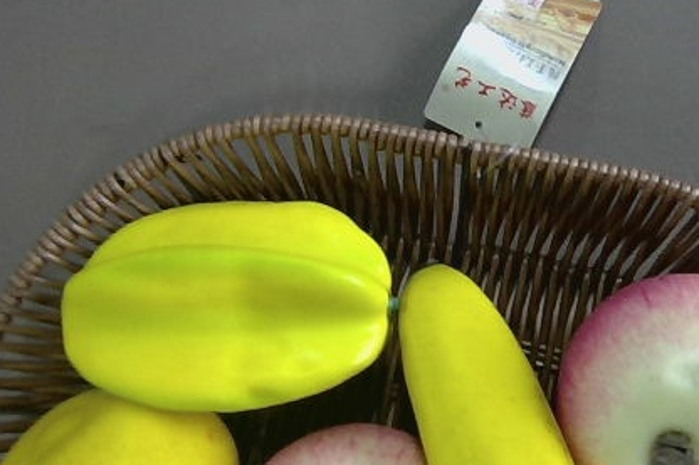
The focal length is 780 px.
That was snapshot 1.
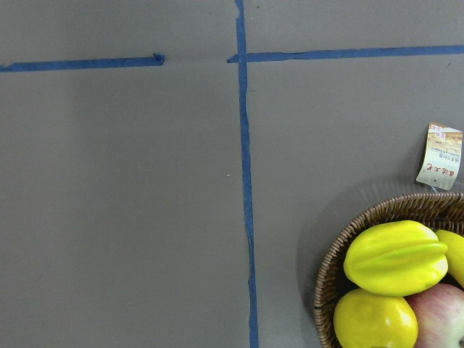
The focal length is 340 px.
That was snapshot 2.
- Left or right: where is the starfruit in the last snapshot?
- Right.
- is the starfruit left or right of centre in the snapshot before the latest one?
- Left.
